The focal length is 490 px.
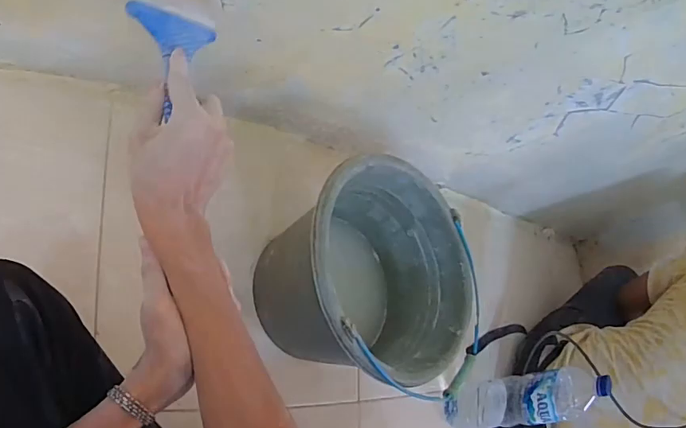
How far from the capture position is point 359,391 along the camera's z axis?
735 mm

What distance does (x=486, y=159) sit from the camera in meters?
0.908

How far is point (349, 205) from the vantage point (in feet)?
2.227

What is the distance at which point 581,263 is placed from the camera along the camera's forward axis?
1492 millimetres

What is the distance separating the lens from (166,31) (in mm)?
379

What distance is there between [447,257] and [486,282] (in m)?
0.483

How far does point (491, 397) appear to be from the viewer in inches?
32.74

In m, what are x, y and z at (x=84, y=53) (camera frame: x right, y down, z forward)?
(-0.298, -0.199, 0.507)

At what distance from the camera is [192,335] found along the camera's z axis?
32.2 centimetres

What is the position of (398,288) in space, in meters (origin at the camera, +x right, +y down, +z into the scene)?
(0.085, 0.106, 0.717)

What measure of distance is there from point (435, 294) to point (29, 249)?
52.1cm

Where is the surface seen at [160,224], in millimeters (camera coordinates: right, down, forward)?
(-127, 8, 326)

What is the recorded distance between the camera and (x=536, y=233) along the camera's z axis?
1.324 meters

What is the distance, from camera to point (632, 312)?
977mm

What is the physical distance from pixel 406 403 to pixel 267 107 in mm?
528
